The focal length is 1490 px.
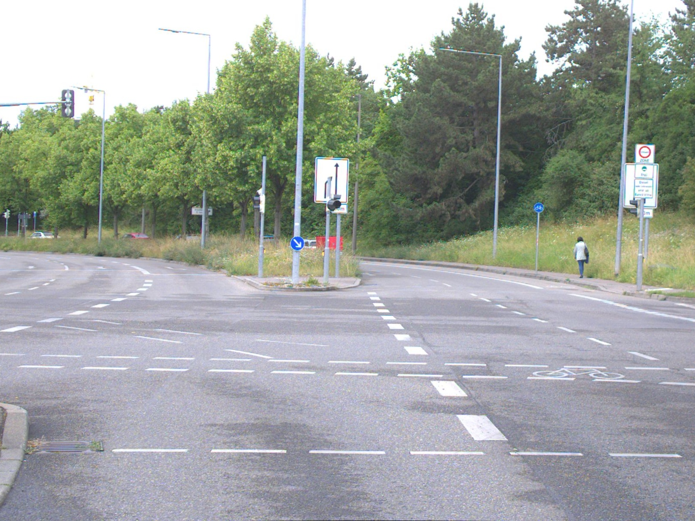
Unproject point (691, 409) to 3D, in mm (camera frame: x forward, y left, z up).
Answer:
(13263, -3075, -1320)

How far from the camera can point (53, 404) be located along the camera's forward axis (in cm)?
1281

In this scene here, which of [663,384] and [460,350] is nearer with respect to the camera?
[663,384]

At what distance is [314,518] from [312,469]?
1569mm

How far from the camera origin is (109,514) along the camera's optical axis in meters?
8.10

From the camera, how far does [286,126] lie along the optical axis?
61.8 meters

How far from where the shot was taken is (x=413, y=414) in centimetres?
1254

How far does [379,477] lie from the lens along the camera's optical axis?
30.7ft

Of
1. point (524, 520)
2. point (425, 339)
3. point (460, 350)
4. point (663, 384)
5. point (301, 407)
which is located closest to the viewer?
point (524, 520)

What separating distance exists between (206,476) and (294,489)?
2.59ft

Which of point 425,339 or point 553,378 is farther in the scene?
point 425,339

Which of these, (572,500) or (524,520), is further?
(572,500)

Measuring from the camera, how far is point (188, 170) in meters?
78.1

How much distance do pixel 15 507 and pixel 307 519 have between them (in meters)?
1.66

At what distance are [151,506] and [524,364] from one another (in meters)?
10.4

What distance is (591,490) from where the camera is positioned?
29.1 feet

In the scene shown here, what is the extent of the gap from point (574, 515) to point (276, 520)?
165 centimetres

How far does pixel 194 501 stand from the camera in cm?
847

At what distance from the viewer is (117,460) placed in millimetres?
9852

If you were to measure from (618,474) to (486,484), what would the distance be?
1.01 metres

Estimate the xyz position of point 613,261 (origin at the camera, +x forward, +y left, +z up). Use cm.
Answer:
(5966, -1070, -4)

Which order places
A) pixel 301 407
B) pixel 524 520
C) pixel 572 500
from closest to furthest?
pixel 524 520
pixel 572 500
pixel 301 407

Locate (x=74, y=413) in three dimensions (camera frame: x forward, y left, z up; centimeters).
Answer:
(1220, 224, -125)
